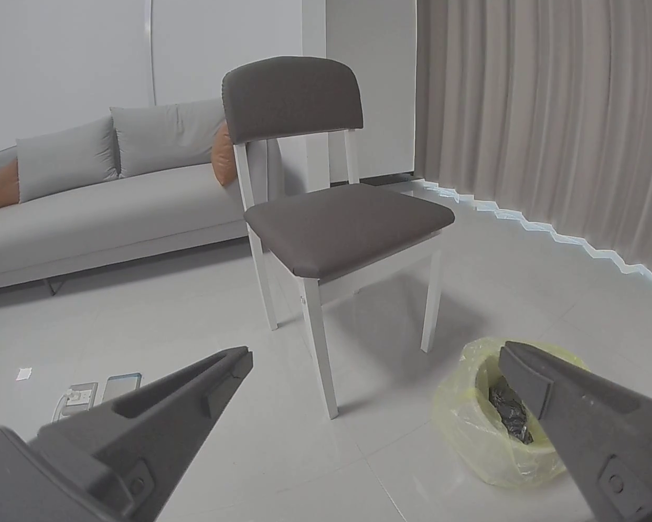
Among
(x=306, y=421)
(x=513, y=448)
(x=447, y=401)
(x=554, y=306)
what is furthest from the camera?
(x=554, y=306)

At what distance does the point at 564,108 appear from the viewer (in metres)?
0.963

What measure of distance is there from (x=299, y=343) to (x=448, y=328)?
1.571 feet

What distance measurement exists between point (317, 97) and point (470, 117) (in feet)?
4.792

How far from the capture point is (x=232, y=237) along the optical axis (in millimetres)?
1252

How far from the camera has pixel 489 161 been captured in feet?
5.018

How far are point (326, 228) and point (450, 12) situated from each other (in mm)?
2083

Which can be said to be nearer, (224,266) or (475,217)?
(224,266)

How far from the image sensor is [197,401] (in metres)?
0.075

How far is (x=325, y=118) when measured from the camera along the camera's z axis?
0.675 m

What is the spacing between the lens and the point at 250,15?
133.7 cm

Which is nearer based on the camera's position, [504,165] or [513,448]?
[513,448]

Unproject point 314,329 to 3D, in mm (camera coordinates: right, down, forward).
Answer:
(-22, 122, 487)

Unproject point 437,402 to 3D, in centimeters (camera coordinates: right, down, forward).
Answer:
(18.5, 25.5, 43.1)

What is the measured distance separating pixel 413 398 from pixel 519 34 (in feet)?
6.224

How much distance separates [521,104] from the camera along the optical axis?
1174 millimetres

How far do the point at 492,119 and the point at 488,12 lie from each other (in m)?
0.736

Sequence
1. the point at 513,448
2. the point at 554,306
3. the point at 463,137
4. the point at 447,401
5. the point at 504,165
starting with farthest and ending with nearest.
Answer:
the point at 463,137 > the point at 504,165 > the point at 554,306 > the point at 447,401 > the point at 513,448

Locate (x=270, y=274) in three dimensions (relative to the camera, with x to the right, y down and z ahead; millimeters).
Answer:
(-244, 63, 1209)

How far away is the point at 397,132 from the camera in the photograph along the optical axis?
207.9cm

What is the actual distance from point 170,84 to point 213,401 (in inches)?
79.03

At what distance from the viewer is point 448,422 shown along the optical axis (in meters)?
0.392
